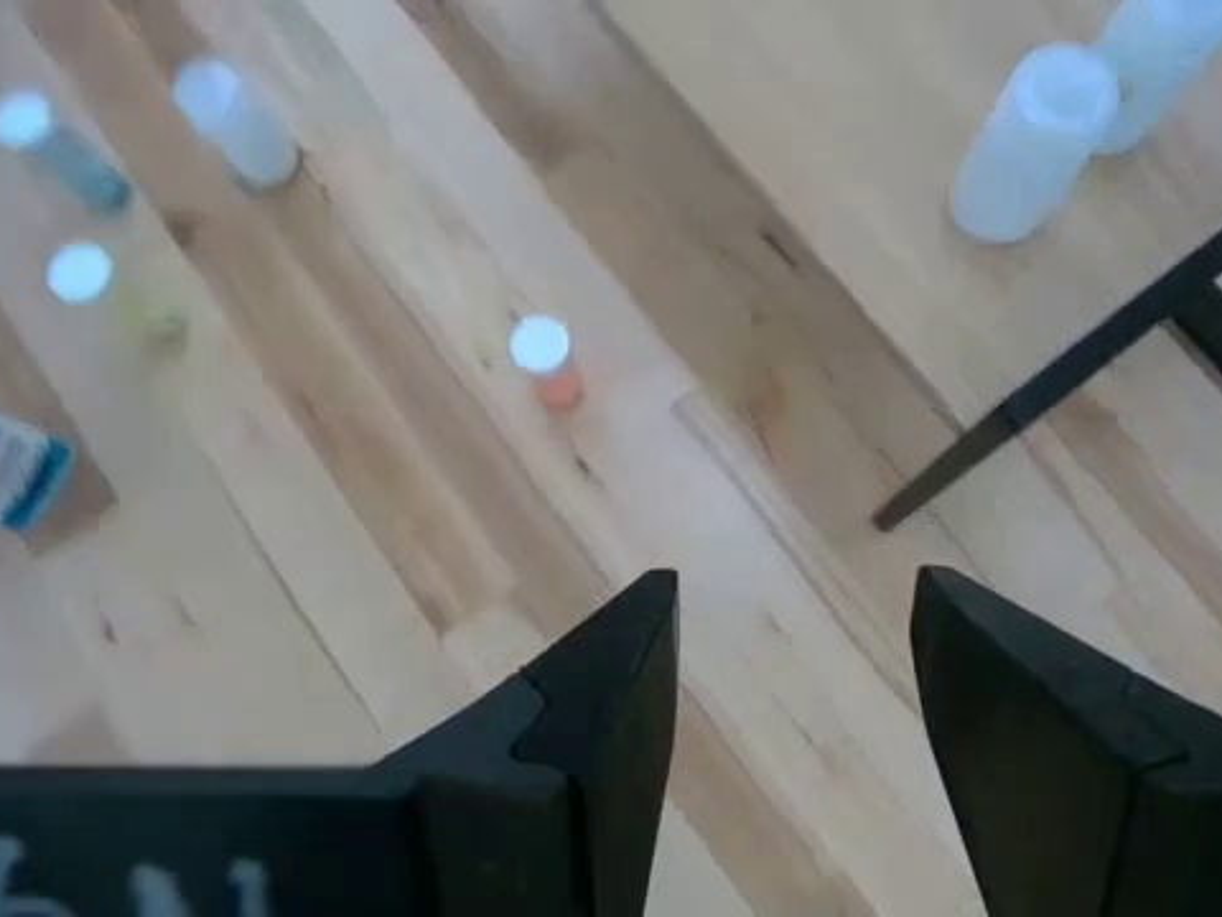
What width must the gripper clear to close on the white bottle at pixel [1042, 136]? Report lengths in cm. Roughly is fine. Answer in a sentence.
The estimated width of the white bottle at pixel [1042, 136] is 3 cm.

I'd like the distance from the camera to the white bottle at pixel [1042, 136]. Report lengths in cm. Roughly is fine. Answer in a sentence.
From where the picture was taken, the white bottle at pixel [1042, 136] is about 24 cm away.

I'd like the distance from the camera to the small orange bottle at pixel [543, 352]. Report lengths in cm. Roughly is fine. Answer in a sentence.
The small orange bottle at pixel [543, 352] lies at roughly 36 cm from the camera.

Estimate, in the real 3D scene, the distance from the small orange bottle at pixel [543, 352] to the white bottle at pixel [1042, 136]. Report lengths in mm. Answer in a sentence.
The straight-line distance between the small orange bottle at pixel [543, 352] and the white bottle at pixel [1042, 136] is 216 mm.

